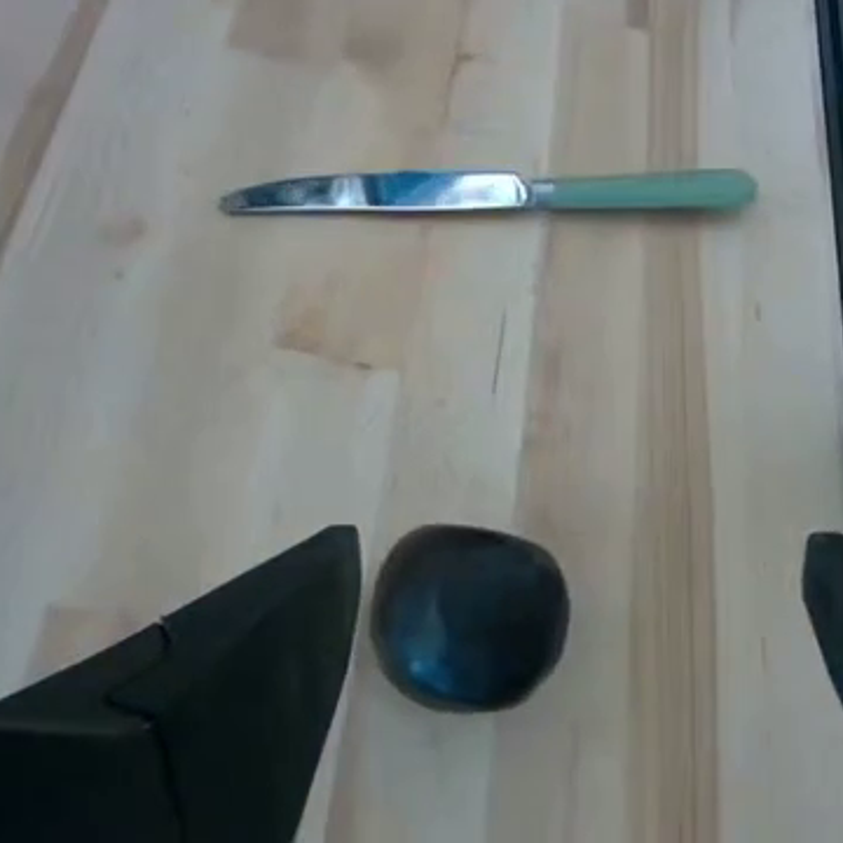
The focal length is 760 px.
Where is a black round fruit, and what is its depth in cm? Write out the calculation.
Location: (471, 614)
Opposite edges: (453, 709), (483, 529)
Span in the image = √((483 - 453)² + (709 - 529)²) = 182 px
Actual span ≈ 4.8 cm
Depth = focal length · actual span / span in the image = 760 · 4.8 / 182 = 20.0 cm
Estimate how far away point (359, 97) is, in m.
0.301
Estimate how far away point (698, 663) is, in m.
0.261
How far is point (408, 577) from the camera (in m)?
0.205
